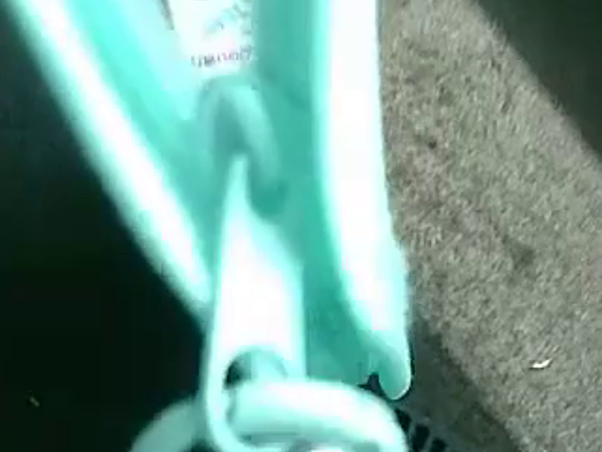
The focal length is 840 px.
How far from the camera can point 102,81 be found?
0.115 meters

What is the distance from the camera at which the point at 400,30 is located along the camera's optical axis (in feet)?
1.005

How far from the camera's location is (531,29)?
31.9 centimetres

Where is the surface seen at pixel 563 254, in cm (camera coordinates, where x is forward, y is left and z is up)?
(30.2, -9.6, -1.0)

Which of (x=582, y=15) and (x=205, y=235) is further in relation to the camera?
(x=582, y=15)

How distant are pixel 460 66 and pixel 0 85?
15.4 cm

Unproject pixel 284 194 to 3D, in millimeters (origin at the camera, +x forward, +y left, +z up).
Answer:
(119, 2, 4)

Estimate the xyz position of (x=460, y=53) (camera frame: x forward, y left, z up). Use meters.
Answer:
(0.310, -0.058, 0.062)

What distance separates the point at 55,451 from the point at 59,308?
0.140 ft

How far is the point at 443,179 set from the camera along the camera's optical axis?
29.8cm

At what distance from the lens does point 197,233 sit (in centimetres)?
11.9

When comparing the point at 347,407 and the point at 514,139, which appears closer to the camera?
the point at 347,407

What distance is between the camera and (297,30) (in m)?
0.115

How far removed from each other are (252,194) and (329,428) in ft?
0.111

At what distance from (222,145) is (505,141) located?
0.208 m

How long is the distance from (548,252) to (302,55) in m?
0.209

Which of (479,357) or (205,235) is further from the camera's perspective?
(479,357)

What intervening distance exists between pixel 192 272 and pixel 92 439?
6.16 inches

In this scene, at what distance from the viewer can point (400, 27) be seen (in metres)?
0.307

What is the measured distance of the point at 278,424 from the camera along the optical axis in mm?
110

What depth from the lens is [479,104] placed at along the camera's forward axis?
30.7 centimetres
